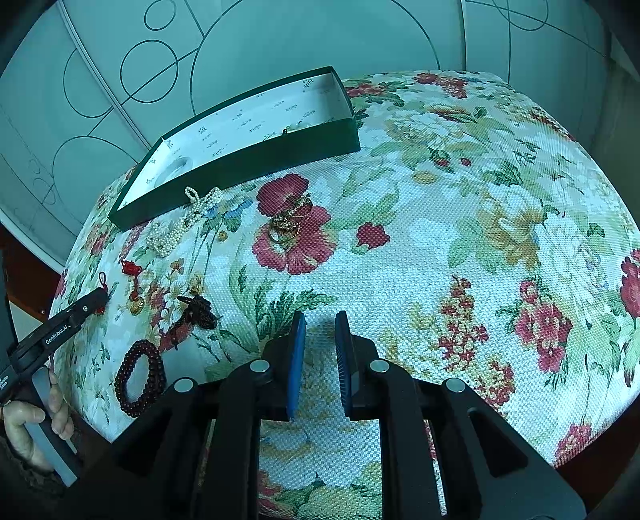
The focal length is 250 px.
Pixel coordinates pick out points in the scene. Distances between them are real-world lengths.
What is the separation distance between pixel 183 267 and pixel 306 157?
0.472 ft

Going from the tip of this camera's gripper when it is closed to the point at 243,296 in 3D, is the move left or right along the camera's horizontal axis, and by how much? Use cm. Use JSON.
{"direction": "left", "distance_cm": 5.2}

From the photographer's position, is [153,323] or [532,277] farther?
[153,323]

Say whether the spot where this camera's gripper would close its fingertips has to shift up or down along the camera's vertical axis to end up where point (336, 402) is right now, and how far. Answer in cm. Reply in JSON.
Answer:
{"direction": "down", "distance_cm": 3.5}

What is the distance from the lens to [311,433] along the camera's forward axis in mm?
101

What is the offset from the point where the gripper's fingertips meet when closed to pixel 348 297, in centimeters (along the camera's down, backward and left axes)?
(-1.4, -0.8, -1.5)

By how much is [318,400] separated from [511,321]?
11.2cm

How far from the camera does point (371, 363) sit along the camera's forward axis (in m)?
0.08

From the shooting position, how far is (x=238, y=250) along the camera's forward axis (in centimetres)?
17.9

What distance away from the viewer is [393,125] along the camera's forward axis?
21.8 cm

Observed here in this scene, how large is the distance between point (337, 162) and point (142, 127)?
1.677 ft

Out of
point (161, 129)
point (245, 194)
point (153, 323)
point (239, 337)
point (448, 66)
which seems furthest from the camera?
point (161, 129)

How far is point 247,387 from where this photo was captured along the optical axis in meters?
0.07

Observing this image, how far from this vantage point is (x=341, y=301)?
0.14 metres

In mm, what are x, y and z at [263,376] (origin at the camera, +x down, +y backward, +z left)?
(39, -74, 19)

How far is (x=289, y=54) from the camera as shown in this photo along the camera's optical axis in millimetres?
317

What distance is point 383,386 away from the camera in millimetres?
70

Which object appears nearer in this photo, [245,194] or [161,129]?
[245,194]

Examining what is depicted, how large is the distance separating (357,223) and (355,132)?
0.09 metres

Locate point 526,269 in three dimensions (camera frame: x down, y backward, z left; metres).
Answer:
(0.007, -0.113, -0.127)

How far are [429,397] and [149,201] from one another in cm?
30.2

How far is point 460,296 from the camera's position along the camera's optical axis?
0.389 feet

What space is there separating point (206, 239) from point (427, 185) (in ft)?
0.61

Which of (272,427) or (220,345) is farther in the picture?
(220,345)

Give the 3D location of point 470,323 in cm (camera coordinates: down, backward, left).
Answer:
(3.4, -10.9, -7.9)

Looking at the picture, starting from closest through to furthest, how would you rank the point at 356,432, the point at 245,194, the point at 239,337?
the point at 356,432 → the point at 239,337 → the point at 245,194

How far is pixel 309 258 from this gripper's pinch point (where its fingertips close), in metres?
0.05
